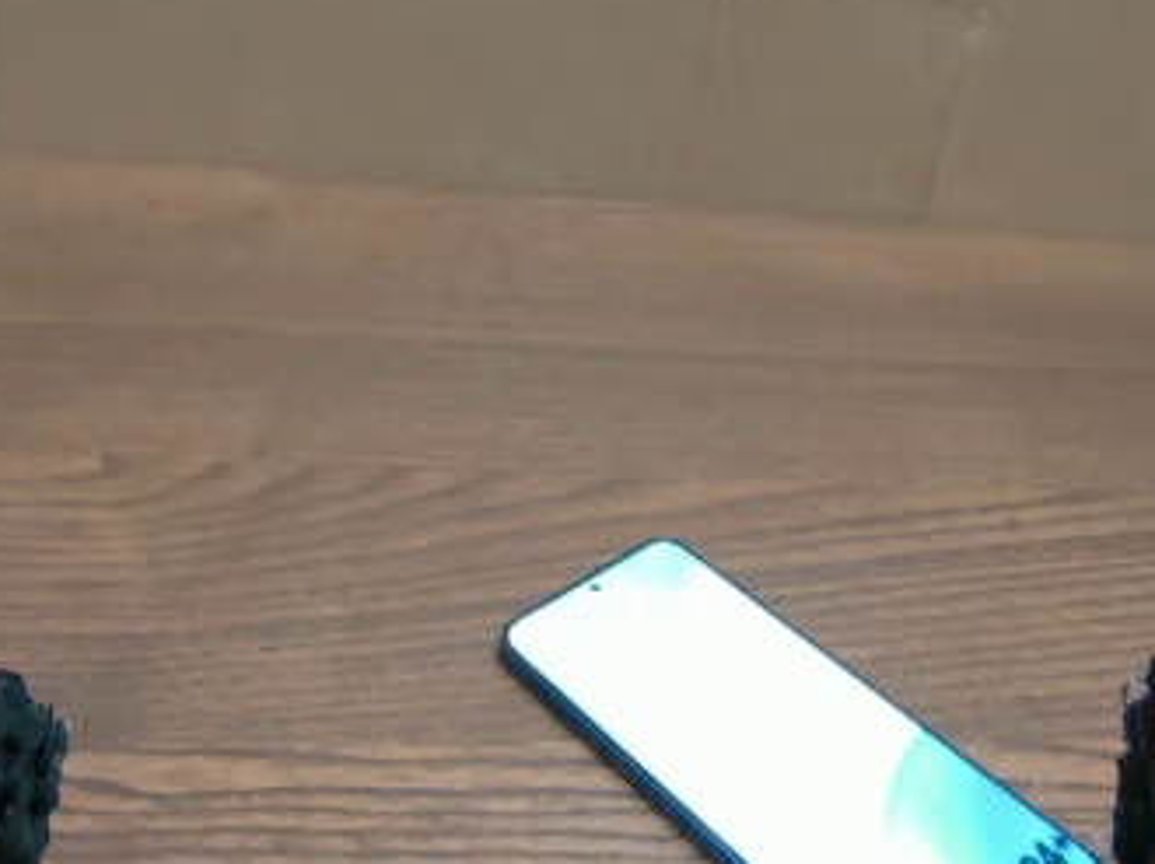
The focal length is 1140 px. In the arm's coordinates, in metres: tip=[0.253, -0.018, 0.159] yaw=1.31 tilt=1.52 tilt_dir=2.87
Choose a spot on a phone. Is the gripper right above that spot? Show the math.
Phone: at (869, 834)
Going straight down, the gripper lands: below the image
Gap right in the image: about 0.096 m
Gap up in the image: about 0.121 m
Image right, in the arm's axes = (cos(yaw), sin(yaw)) = (cos(1.31), sin(1.31)) = (0.258, 0.966)
Image up, in the arm's axes = (-sin(yaw), cos(yaw)) = (-0.966, 0.258)
Move = gap right * image right + gap up * image up = 0.096 * (0.258, 0.966) + 0.121 * (-0.966, 0.258) = (-0.092, 0.124) m
New position = tip + move = (0.253, -0.018) + (-0.092, 0.124) = (0.161, 0.106) m
Length of the move = sqrt((-0.092)^2 + 0.124^2) = 0.154 m
Lined up (within 0.02 m)? 0.154 >= 0.02, so no
